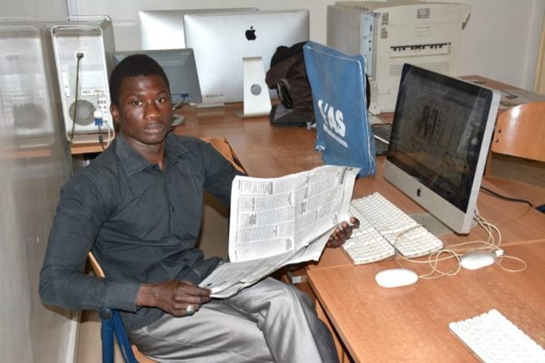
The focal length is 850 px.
Q1. Please compute the straight-line distance between the drawstring bag at [340, 108] and the white keyboard at [386, 231]. Measure in metres. No need to be exact.
A1. 0.5m

Q2. Are the camera and the black backpack at [293, 88] separated by more than 8m? Answer yes or no.
A2. no

Q3. Straight-line distance, the black backpack at [293, 88] to the imac computer at [441, 144] (metres)? No need to be exact.
A3. 1.1m

Q4. Find the depth of the drawstring bag at [340, 108]. Measure in metres. No need to be exact.
A4. 2.6m

Q5. Which object lies further away from the lens, the imac computer at [441, 144] or the spot at [193, 30]?
A5. the spot at [193, 30]

Q6. Distance of the open newspaper at [281, 223] relative to the spot at [317, 9] (metres)? No need to be exact.
A6. 2.4m

Q7. closest to cam between the spot at [272, 243] and the spot at [317, 9]?
A7. the spot at [272, 243]

Q8. Judging by depth only, is the white keyboard at [386, 231] nearer to the viewer than the spot at [204, 111]? Answer yes or no.
A8. yes

